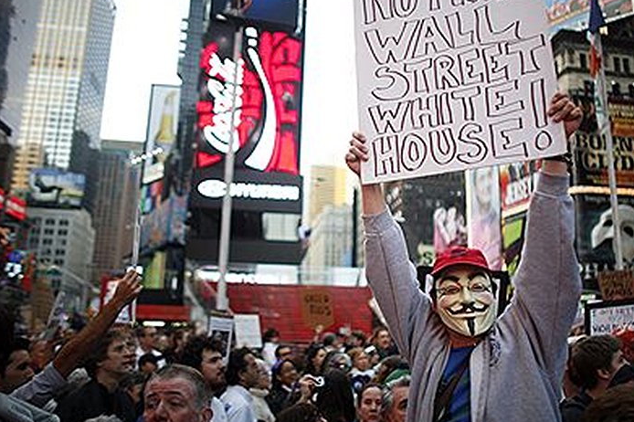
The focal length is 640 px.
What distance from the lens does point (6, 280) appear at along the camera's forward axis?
57935 mm

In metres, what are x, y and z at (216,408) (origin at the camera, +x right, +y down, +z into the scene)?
(-0.77, 1.52, 4.98)

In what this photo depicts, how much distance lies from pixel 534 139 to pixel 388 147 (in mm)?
743

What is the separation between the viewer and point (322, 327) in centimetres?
1962

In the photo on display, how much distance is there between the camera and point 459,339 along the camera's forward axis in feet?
9.02

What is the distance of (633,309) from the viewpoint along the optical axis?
5.60m

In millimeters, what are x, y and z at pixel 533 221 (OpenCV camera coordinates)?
(905, 44, 2634)

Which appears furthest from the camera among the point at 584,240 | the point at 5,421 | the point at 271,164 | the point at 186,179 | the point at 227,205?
the point at 186,179

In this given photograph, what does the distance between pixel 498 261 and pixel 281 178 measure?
16903mm

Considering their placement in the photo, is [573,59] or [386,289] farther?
[573,59]

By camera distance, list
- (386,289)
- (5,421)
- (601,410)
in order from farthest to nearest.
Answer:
1. (386,289)
2. (5,421)
3. (601,410)

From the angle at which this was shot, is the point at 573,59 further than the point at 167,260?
No

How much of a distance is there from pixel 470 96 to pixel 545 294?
43.4 inches

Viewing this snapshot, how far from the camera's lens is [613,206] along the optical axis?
1849 centimetres

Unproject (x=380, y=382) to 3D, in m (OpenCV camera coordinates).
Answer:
(0.58, 1.55, 5.81)

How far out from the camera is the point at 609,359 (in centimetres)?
384

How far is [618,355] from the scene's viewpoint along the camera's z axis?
12.8ft

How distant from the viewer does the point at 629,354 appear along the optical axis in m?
5.29

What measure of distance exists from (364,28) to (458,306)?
65.1 inches

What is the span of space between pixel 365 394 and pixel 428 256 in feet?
163

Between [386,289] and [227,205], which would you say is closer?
[386,289]

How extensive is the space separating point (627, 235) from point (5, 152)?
59079 millimetres

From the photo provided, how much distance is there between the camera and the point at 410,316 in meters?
2.94
